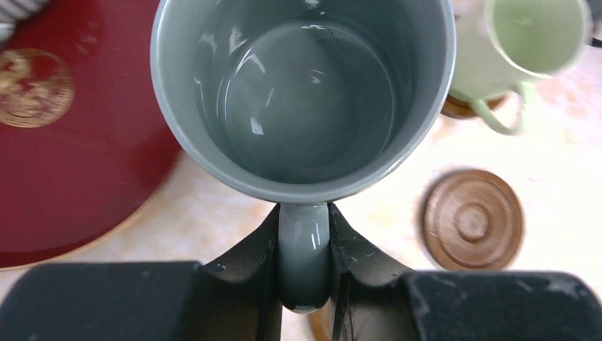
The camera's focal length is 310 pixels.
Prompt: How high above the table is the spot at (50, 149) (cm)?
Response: approximately 0.0 cm

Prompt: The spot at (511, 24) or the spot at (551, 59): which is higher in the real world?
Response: the spot at (551, 59)

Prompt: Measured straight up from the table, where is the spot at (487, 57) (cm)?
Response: approximately 8.6 cm

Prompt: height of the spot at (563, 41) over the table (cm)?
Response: approximately 8.8 cm

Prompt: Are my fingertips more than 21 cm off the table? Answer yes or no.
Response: no

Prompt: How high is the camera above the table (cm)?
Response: approximately 29.4 cm

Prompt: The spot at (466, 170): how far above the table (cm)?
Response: approximately 0.0 cm

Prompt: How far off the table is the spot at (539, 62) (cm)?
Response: approximately 7.6 cm

